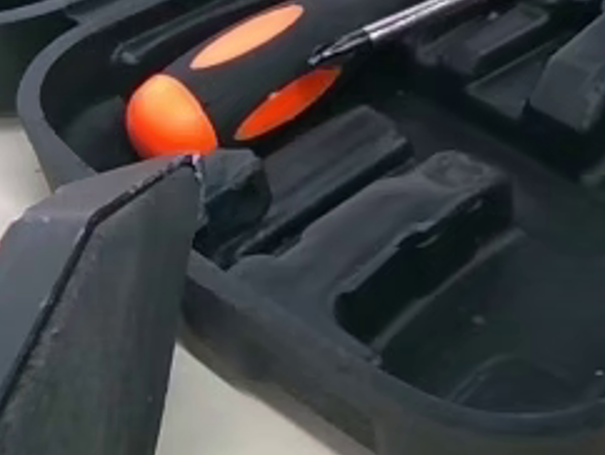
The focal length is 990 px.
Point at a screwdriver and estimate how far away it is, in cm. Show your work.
Location: (241, 83)
Endpoints: (269, 8), (318, 98)
Size in the image = √((318 - 269)² + (98 - 8)²) = 102 px
Real size ≈ 2.2 cm
Distance = focal length · real size / size in the image = 990 · 2.2 / 102 = 21.4 cm
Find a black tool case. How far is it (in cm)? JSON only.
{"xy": [558, 198], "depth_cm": 20.0}
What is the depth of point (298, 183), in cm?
19.0
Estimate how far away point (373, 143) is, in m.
0.20
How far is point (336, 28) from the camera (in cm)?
21.7
